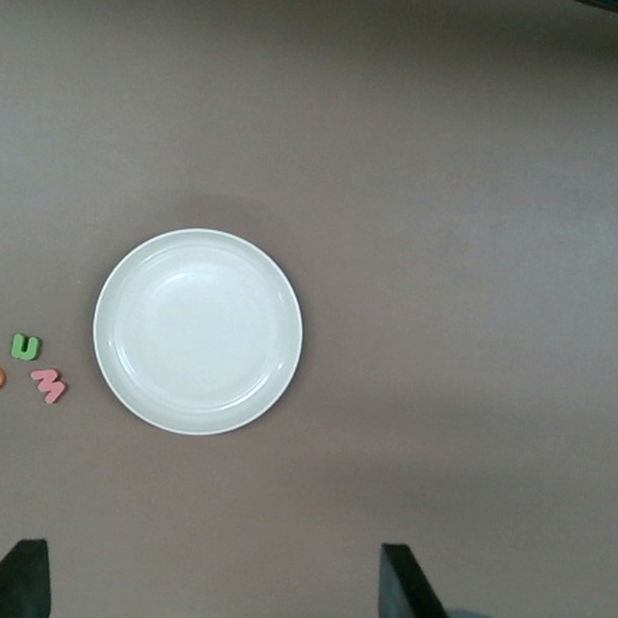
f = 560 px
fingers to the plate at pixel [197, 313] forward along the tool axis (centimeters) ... 40
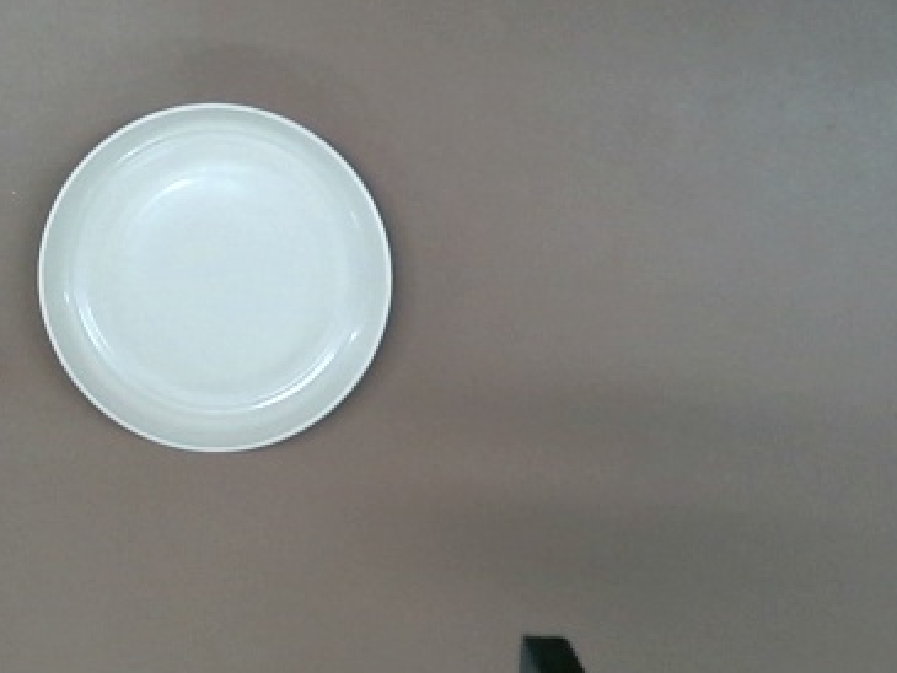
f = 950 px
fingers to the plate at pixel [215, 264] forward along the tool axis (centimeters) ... 40
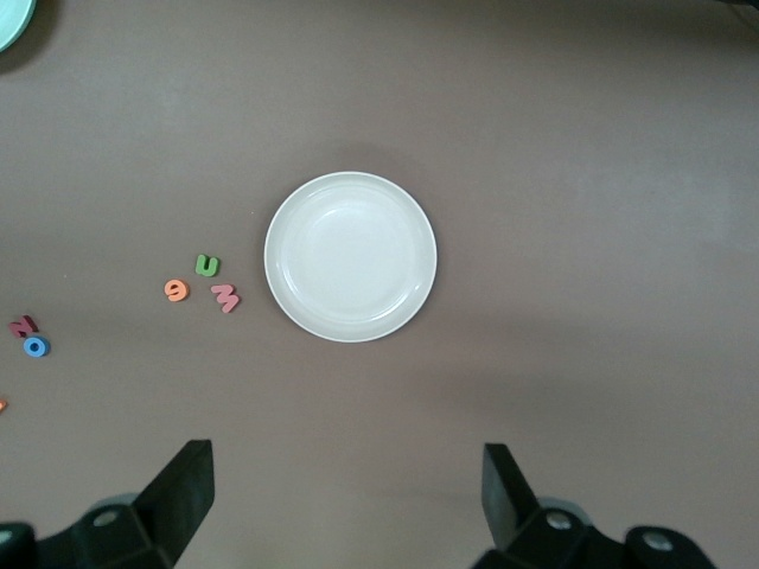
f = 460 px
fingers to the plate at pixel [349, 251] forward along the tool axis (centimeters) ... 39
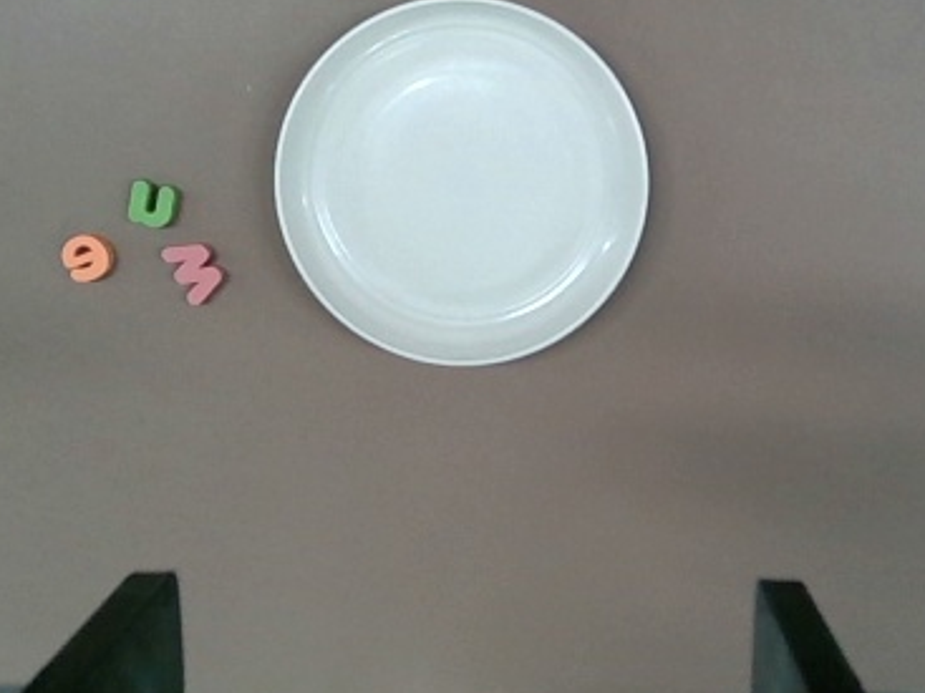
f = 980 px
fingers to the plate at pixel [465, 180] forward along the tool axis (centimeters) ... 38
